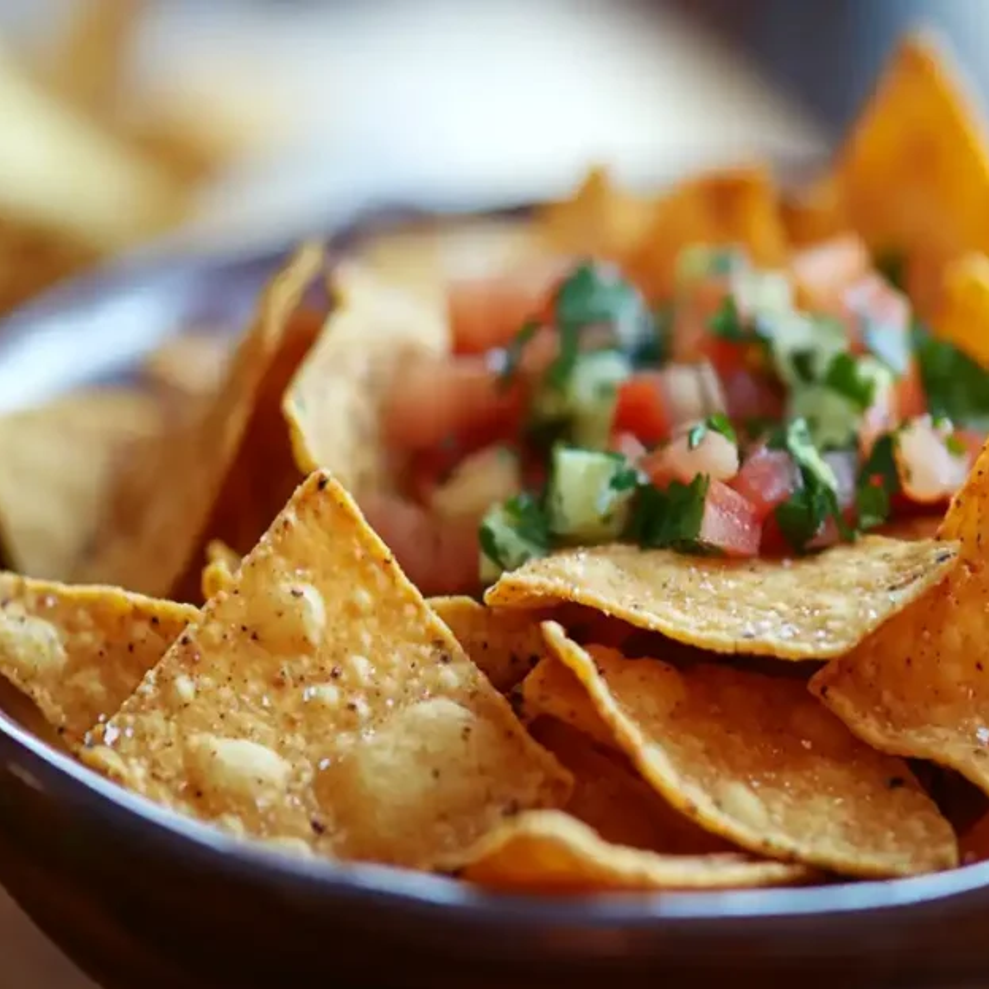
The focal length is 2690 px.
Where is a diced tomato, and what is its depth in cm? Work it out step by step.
Position in the image: (450, 405)
Endpoints: (381, 408), (524, 402)
Size in the image = sqrt((524 - 381)^2 + (408 - 402)^2) = 143 px
True size: about 1.9 cm
Depth = focal length * true size / size in the image = 2690 * 1.9 / 143 = 35.7 cm
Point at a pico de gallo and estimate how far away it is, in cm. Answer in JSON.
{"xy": [686, 413], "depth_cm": 35.3}
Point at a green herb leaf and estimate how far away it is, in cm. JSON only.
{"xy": [964, 384], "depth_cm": 37.1}
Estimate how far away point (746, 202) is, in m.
0.405
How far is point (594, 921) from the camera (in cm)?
26.6
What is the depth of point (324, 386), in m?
0.359
